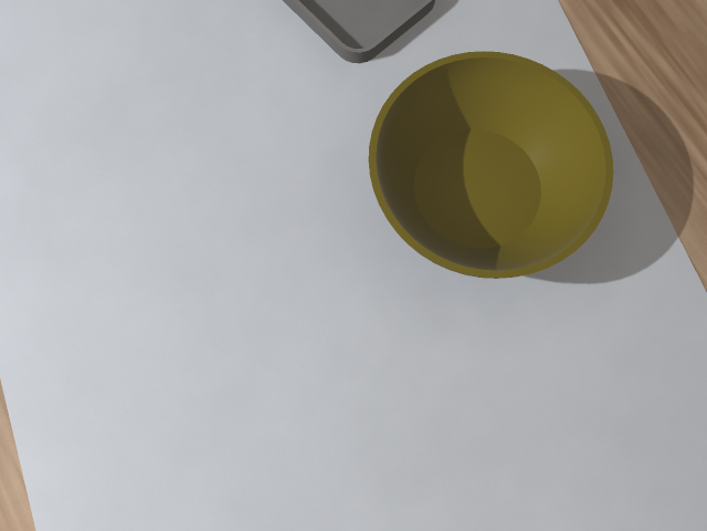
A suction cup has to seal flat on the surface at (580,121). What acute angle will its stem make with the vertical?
Around 70 degrees
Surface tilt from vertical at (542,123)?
Around 35 degrees
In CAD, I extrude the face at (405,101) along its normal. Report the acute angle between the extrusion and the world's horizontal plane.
Around 21 degrees
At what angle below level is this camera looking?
Around 74 degrees
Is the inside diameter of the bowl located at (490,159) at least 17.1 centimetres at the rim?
No
